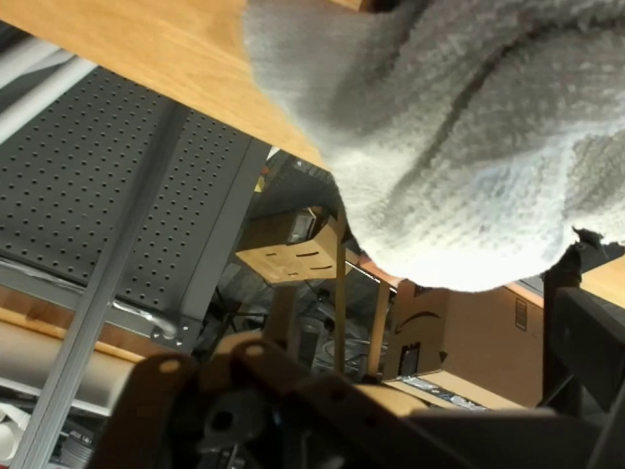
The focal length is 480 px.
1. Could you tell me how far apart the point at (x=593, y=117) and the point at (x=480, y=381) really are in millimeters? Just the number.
979
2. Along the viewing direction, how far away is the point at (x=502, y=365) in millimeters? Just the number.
1033
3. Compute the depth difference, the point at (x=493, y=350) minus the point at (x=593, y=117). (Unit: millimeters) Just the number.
929
